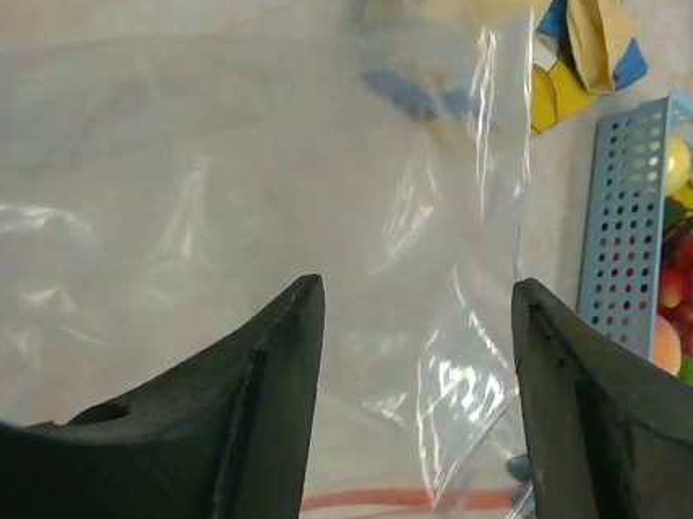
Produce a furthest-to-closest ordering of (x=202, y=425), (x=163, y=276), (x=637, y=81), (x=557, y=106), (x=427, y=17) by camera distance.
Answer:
(x=637, y=81) > (x=557, y=106) > (x=427, y=17) > (x=163, y=276) > (x=202, y=425)

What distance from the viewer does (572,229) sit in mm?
584

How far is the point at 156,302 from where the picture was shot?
1.190ft

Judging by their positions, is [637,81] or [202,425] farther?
[637,81]

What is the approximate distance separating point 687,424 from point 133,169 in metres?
0.331

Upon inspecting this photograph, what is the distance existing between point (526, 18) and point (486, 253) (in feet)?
0.628

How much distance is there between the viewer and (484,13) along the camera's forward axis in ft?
1.517

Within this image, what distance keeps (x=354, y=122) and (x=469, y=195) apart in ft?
0.400

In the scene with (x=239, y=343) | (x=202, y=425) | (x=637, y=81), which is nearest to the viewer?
(x=202, y=425)

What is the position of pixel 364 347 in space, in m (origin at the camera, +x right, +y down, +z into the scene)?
(0.013, 0.060, 0.443)

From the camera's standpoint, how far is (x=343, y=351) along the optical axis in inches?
17.00

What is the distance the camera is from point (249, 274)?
39.4cm

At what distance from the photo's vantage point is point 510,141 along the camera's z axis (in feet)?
1.682

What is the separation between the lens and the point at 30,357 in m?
0.328

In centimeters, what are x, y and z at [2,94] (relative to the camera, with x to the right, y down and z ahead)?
(-16.6, -8.0, 31.9)

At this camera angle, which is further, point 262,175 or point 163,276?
point 262,175

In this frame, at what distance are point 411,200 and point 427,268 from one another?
2.08 inches

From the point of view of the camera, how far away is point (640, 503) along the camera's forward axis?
0.202 feet

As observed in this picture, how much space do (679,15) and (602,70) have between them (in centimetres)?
30.0

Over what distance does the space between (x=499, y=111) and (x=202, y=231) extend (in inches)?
10.09

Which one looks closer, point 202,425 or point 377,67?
point 202,425

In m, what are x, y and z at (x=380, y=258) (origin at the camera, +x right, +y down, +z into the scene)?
(0.025, -0.001, 0.452)

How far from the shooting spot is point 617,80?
0.620 m
